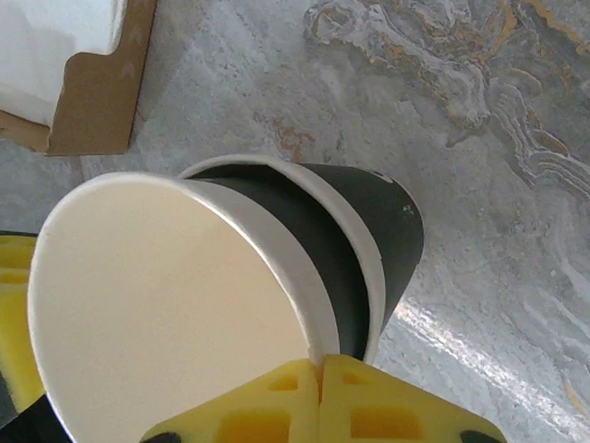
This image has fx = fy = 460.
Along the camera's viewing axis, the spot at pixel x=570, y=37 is 18 cm out.
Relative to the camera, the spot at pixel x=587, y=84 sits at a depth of 18 cm.
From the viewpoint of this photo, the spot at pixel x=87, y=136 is 28 cm away.
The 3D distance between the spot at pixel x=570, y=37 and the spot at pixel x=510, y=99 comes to 3 cm.
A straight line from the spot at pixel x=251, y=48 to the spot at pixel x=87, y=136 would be 11 cm long.
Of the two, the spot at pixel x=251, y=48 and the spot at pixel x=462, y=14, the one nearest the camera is the spot at pixel x=462, y=14.
